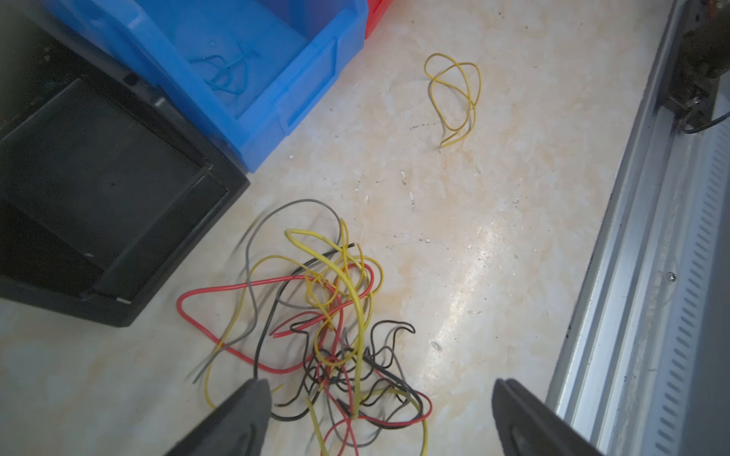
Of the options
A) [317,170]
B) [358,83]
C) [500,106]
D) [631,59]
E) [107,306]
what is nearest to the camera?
[107,306]

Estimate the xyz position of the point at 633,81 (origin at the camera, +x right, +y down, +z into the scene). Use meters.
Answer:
(0.324, -0.188, 0.319)

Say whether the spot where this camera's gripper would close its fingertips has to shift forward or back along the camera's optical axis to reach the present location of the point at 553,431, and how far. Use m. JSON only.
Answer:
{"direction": "back", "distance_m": 0.030}

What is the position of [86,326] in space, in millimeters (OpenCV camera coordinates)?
(-201, 55, 178)

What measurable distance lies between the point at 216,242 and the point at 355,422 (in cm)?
17.0

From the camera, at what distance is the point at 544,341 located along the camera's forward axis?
23.6 cm

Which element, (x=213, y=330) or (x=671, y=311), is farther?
(x=671, y=311)

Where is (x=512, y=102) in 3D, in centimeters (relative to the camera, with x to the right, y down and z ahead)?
(15.1, -14.3, 27.9)

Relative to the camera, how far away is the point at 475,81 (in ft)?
0.903

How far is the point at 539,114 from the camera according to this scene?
0.928 ft

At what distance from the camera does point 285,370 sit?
7.56 inches

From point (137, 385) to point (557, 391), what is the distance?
1.096ft

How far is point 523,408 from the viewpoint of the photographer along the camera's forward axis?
0.074 metres

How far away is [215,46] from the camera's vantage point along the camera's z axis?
0.747 feet

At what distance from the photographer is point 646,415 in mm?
235

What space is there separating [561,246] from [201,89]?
0.317 metres

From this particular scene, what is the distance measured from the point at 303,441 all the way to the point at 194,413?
7.9 cm

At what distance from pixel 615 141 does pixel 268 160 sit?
1.249 ft

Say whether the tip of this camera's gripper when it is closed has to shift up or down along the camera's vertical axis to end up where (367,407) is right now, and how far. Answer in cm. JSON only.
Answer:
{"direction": "down", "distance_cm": 7.0}

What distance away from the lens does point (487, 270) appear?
23.8cm

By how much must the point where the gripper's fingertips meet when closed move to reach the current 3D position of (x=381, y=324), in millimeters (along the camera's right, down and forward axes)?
(6, 15, 118)

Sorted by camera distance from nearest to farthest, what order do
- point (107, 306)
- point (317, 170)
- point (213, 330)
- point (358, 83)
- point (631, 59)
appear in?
point (107, 306) < point (213, 330) < point (317, 170) < point (358, 83) < point (631, 59)

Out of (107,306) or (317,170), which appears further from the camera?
(317,170)

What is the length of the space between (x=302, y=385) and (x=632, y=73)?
499 mm

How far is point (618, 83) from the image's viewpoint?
1.030ft

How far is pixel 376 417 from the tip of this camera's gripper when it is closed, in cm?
12.9

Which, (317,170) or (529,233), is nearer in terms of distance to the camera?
(317,170)
